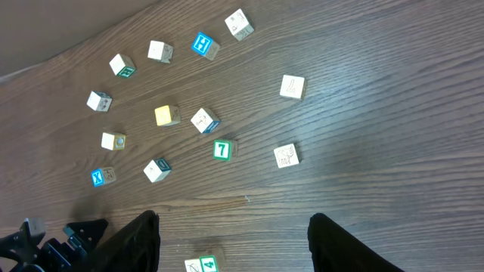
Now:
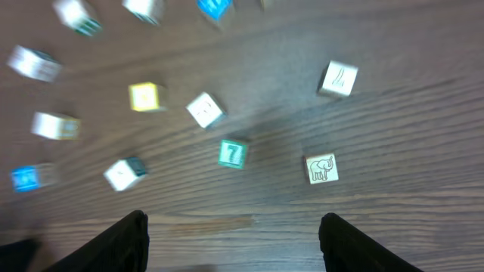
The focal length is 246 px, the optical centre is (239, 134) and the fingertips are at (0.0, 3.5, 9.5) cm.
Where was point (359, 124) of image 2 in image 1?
[318, 119]
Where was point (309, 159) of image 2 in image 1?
[276, 149]
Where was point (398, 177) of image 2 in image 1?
[354, 159]
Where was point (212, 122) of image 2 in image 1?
[209, 128]
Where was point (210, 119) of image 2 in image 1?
[206, 126]
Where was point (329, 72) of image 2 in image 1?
[283, 83]
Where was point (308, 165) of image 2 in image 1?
[275, 154]
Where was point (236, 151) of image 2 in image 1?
[224, 147]
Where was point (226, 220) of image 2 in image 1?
[227, 201]
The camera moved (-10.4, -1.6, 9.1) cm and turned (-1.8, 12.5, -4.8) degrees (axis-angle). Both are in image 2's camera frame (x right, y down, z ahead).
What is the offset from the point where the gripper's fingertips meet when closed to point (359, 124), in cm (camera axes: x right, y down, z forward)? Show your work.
Same point in image 1: (318, 119)
Lens distortion: small
Corrected for the turn = (318, 119) rotated by (1.8, -12.5, 4.8) degrees = (263, 116)
Parallax in x = 263 − 359 = -96 px
Pixels from centre = 263 − 239 = 24 px
Depth = (focal length × move right − pixels from centre × move ahead) / parallax = (246 × (-10.4) − 24 × 9.1) / (-96) = (-2558.4 − 218.4) / (-96) = -2776.8 / (-96) = 28.9 cm
Right of the camera = (x − centre x) × depth / focal length = (359 − 239) × 28.9 / 246 = 14.1 cm
Down from the camera = (y − centre y) × depth / focal length = (124 − 134) × 28.9 / 246 = -1.2 cm
Offset = (right, down, depth) − fingertips = (14.1, -1.2, 28.9) − (0.0, 3.5, 9.5) = (14.1, -4.7, 19.4) cm
Between the fingers? no
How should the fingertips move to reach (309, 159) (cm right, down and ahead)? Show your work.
Same point in image 1: (276, 149)
Lens distortion: small
Corrected for the turn = (276, 149) rotated by (1.8, -12.5, 4.8) degrees = (221, 142)
Parallax in x = 221 − 309 = -88 px
Pixels from centre = 221 − 239 = -18 px
Depth = (focal length × move right − pixels from centre × move ahead) / parallax = (246 × (-10.4) − (-18) × 9.1) / (-88) = (-2558.4 − (-163.8)) / (-88) = -2394.6 / (-88) = 27.2 cm
Right of the camera = (x − centre x) × depth / focal length = (309 − 239) × 27.2 / 246 = 7.7 cm
Down from the camera = (y − centre y) × depth / focal length = (159 − 134) × 27.2 / 246 = 2.8 cm
Offset = (right, down, depth) − fingertips = (7.7, 2.8, 27.2) − (0.0, 3.5, 9.5) = (7.7, -0.7, 17.7) cm
Between the fingers? no
